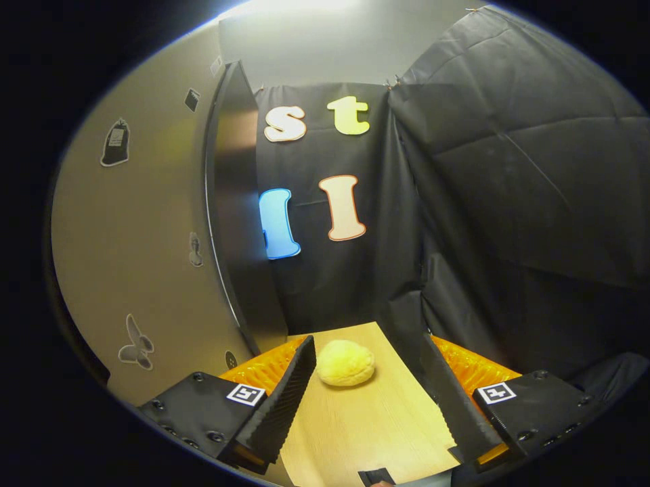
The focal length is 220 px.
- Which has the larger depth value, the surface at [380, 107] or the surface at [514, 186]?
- The surface at [380, 107].
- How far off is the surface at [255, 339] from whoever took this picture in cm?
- 34.6 cm.
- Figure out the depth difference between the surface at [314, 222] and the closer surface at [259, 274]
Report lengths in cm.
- 35.6 cm.
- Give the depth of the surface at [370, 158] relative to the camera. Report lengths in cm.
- 89.3 cm.
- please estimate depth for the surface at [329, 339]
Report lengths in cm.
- 73.6 cm.
